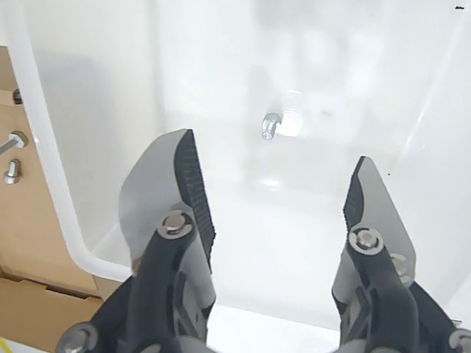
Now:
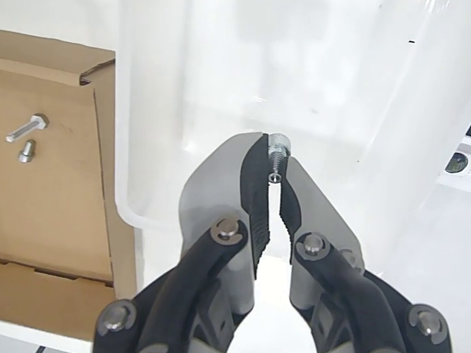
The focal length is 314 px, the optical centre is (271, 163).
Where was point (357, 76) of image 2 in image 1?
[382, 63]
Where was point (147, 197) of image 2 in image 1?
[115, 233]
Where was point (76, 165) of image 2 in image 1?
hidden
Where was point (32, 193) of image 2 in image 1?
[29, 213]
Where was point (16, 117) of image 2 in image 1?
out of view
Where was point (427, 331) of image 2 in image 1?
on the gripper
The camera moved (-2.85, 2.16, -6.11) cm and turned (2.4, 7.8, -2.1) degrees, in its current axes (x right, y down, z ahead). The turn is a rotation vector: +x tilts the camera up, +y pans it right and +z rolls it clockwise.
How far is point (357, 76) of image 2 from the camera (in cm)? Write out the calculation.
Same point in image 1: (382, 63)
Lens distortion: small
Corrected for the turn = (382, 63) rotated by (-2.4, -7.8, 2.1) degrees = (338, 84)
Parallax in x = 338 − 357 = -19 px
Pixels from centre = 338 − 271 = 67 px
Depth = (focal length × move right − pixels from centre × move ahead) / parallax = (314 × (-2.85) − 67 × (-6.11)) / (-19) = (-894.9 − (-409.37)) / (-19) = -485.53 / (-19) = 25.6 cm
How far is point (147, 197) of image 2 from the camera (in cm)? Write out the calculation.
Same point in image 1: (115, 233)
Lens distortion: small
Corrected for the turn = (115, 233) rotated by (-2.4, -7.8, 2.1) degrees = (52, 246)
Parallax in x = 52 − 147 = -95 px
Pixels from centre = 52 − 271 = -219 px
Depth = (focal length × move right − pixels from centre × move ahead) / parallax = (314 × (-2.85) − (-219) × (-6.11)) / (-95) = (-894.9 − 1338.09) / (-95) = -2232.99 / (-95) = 23.5 cm
